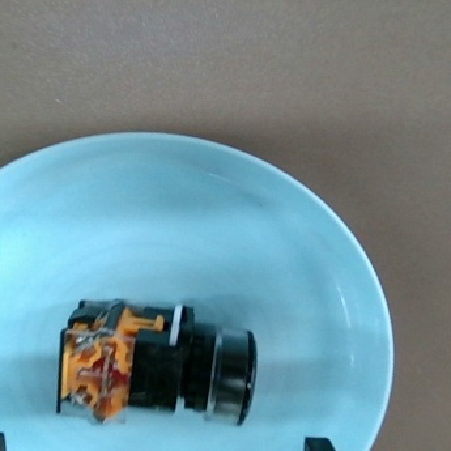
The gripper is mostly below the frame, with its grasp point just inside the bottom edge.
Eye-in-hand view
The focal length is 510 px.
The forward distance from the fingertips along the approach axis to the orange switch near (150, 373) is 1.3 cm.
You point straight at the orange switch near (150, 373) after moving 0.3 cm left and 2.1 cm up.
